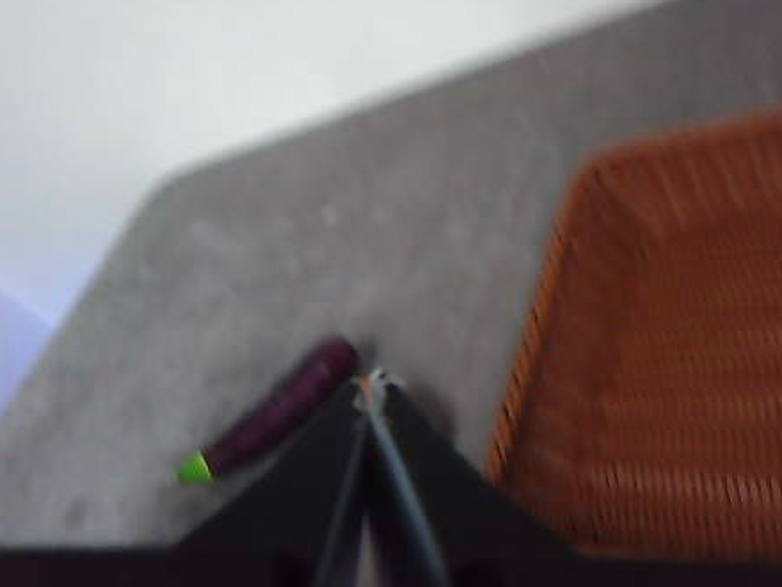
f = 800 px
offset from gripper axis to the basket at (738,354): 19.3 cm right, 13.9 cm down.
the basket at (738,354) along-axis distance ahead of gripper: 26.4 cm.
